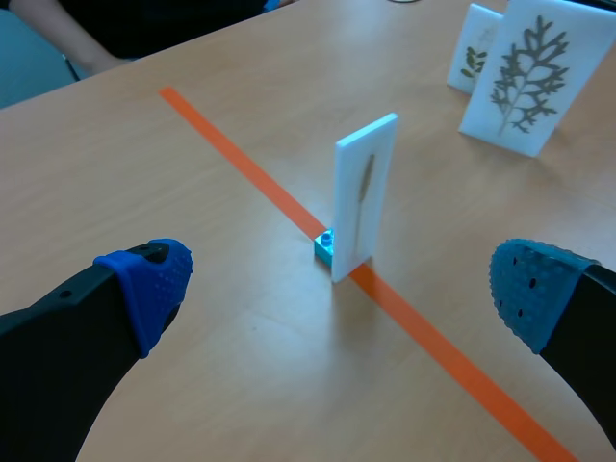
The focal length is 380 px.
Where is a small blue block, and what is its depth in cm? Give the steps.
Position in the image: (324, 245)
Edge pixels: (323, 232), (323, 263)
Span in the image = 263 − 232 = 31 px
Physical span ≈ 2.7 cm
Depth = focal length × physical span ÷ span in the image = 380 × 2.7 ÷ 31 = 33.1 cm
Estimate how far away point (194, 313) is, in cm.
31.0
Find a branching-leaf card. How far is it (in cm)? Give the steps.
Position in the image: (526, 82)
Edge pixels: (490, 52), (581, 89)
Span in the image = √((581 − 490)² + (89 − 52)²) = 98 px
Physical span ≈ 9.0 cm
Depth = focal length × physical span ÷ span in the image = 380 × 9.0 ÷ 98 = 34.9 cm
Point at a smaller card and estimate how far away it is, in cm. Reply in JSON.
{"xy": [473, 53], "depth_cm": 46.0}
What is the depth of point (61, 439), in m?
0.069
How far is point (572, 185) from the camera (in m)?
0.391
